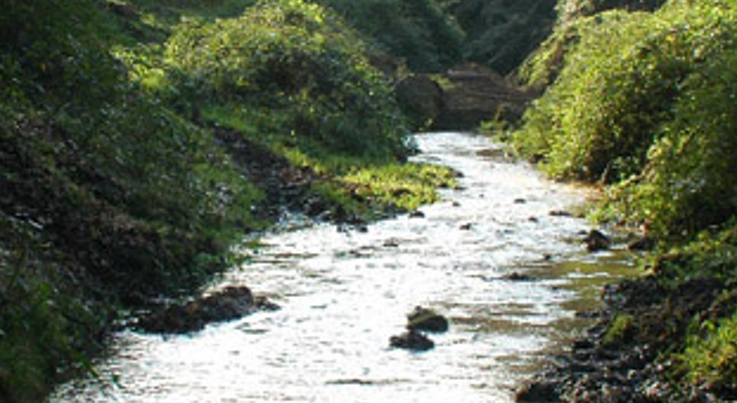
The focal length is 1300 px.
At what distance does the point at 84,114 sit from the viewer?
13.7 meters

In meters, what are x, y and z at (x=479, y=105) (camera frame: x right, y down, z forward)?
(2.40, -2.09, 28.40)

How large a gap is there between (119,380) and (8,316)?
0.85 m

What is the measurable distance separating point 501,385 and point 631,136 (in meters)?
9.95

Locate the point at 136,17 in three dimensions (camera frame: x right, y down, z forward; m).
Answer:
(-4.67, -3.69, 25.87)

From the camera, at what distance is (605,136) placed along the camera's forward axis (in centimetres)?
1808

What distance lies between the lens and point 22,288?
8.84 metres

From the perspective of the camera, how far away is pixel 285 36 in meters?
22.5

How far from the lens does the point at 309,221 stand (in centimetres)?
1473

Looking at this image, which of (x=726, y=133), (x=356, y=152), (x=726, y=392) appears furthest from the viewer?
(x=356, y=152)

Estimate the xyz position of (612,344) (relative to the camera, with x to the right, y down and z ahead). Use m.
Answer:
(1.63, 0.95, 8.92)

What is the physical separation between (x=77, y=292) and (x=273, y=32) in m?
13.6

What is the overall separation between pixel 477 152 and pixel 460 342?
45.5 feet

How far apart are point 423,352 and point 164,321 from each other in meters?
1.92

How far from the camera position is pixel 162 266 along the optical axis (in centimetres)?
1101

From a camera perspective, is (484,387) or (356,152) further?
(356,152)

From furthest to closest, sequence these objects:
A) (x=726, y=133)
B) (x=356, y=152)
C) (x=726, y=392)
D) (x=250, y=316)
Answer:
1. (x=356, y=152)
2. (x=726, y=133)
3. (x=250, y=316)
4. (x=726, y=392)

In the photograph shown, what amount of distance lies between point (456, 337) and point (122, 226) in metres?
3.39

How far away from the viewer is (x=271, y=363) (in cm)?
860

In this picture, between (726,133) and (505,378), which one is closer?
(505,378)

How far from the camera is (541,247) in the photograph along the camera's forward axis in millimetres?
13138

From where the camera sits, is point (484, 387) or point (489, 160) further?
point (489, 160)

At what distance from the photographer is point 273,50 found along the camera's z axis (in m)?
21.6
